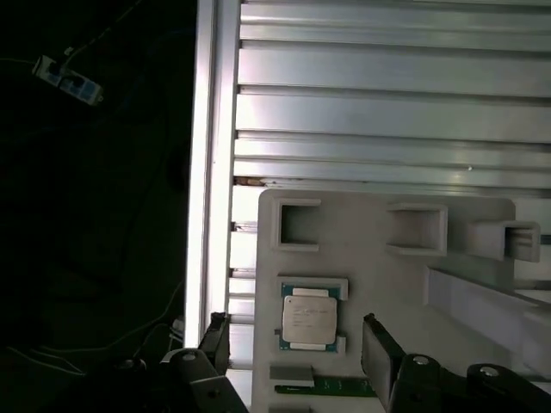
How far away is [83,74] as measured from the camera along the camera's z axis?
113.2 cm

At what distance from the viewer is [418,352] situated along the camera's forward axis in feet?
0.940

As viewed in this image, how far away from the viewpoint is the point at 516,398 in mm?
88

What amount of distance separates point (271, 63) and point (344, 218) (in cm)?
14.9

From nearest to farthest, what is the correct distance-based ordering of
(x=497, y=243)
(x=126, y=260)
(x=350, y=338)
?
1. (x=497, y=243)
2. (x=350, y=338)
3. (x=126, y=260)

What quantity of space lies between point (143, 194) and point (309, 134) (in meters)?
0.953

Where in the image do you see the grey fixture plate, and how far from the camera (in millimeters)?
[371,257], 287 millimeters

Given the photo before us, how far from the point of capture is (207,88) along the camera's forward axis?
0.295 meters

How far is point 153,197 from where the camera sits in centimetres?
112.8

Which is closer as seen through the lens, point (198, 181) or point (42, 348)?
point (198, 181)

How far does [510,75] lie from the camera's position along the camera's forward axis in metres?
0.291

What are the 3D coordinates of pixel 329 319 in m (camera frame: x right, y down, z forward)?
(0.044, 0.085, 0.271)

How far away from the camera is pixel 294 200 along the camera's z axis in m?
0.251

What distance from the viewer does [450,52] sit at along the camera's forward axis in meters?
0.292

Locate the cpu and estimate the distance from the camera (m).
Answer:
[311,319], 0.271 m

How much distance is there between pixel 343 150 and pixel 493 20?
172 mm

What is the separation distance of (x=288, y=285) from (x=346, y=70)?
0.190 meters

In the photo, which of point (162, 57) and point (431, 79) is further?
point (162, 57)

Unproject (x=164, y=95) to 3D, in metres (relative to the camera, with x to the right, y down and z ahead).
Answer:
(-0.365, -0.390, 1.131)
